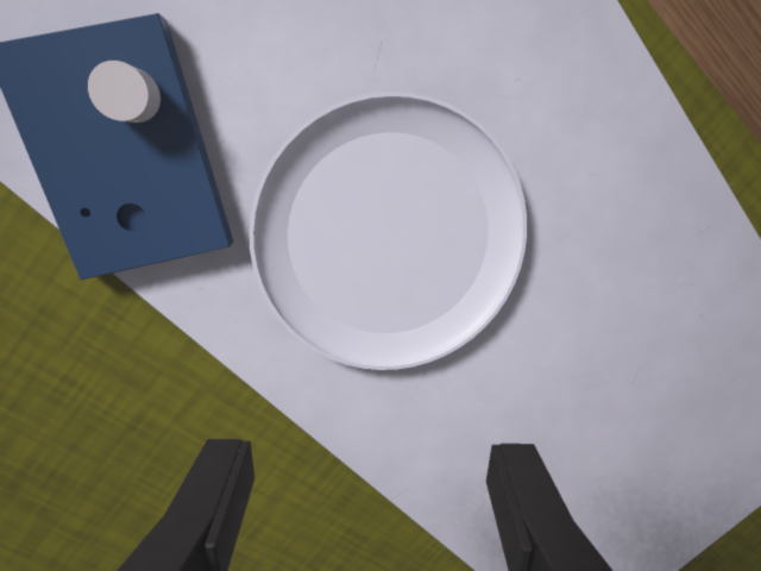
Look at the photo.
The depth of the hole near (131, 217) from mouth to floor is 0.5 cm.
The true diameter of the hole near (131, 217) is 1.3 cm.
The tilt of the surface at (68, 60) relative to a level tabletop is 0°.
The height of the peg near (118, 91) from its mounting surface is 1.7 cm.
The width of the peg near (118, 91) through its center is 2.3 cm.
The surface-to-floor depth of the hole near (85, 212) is 0.3 cm.
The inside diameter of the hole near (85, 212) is 0.4 cm.
